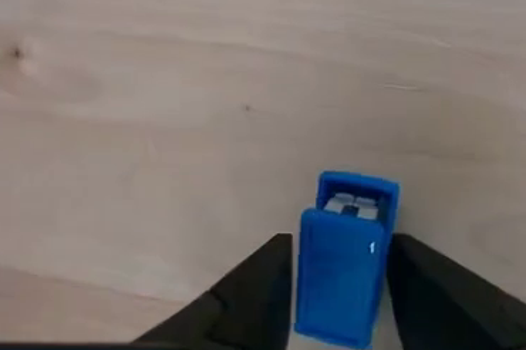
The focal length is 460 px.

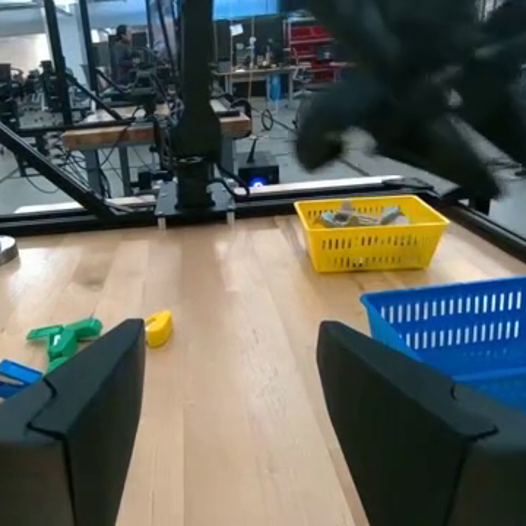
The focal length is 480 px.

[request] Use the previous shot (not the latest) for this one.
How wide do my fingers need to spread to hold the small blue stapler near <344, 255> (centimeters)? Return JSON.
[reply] {"estimate_cm": 1.8}
